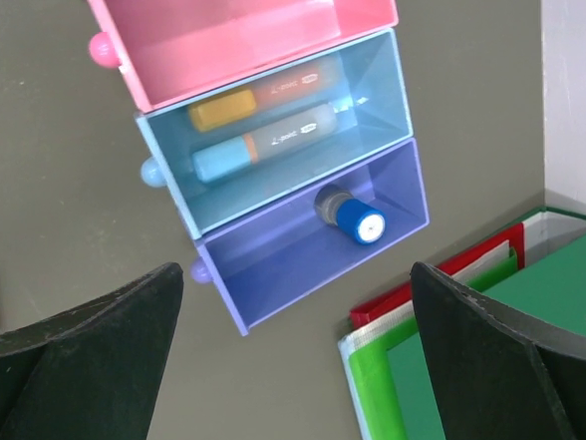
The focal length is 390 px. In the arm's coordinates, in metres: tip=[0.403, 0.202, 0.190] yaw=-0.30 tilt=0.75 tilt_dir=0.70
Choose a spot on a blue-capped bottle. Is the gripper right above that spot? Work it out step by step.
Blue-capped bottle: at (353, 219)
Where the gripper would land: (215, 206)
Error right in the image ≈ 0.100 m
Error up in the image ≈ -0.017 m
Image right, in the arm's axes = (cos(yaw), sin(yaw)) = (cos(-0.30), sin(-0.30)) = (0.955, -0.296)
Image up, in the arm's axes = (-sin(yaw), cos(yaw)) = (0.296, 0.955)
Move = error right × image right + error up × image up = 0.100 × (0.955, -0.296) + (-0.017) × (0.296, 0.955) = (0.090, -0.046) m
Target = tip + move = (0.403, 0.202) + (0.090, -0.046) = (0.493, 0.156) m
Distance to move = √(0.090² + (-0.046)²) = 0.101 m
Lined up (within 0.02 m)? 0.101 ≥ 0.02, so no
